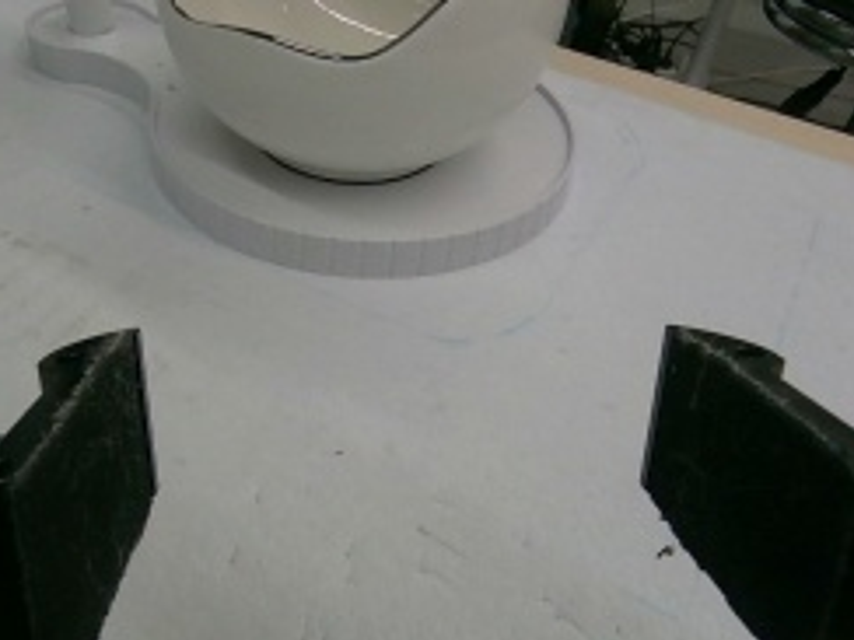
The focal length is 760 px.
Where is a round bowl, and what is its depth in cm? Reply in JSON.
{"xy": [362, 85], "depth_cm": 21.6}
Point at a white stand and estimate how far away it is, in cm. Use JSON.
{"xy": [435, 222], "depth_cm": 25.9}
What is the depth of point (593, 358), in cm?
23.6
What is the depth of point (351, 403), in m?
0.220
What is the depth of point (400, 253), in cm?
25.3
